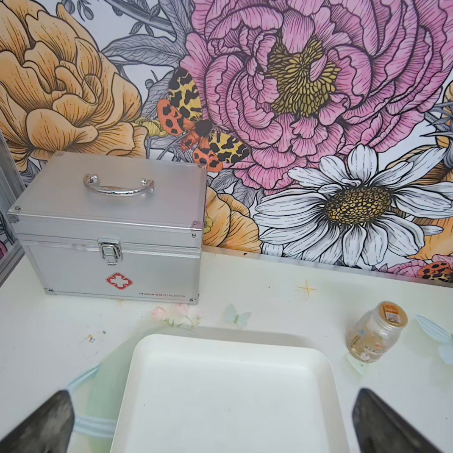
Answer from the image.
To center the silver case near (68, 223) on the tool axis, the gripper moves 19.4 cm to the left and 5.6 cm down.
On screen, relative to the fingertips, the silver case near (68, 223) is higher.
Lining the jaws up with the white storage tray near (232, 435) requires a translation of 1.9 cm to the right and 27.5 cm down.
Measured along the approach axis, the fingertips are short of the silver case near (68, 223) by 28.4 cm.
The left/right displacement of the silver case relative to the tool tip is 19.4 cm to the left.
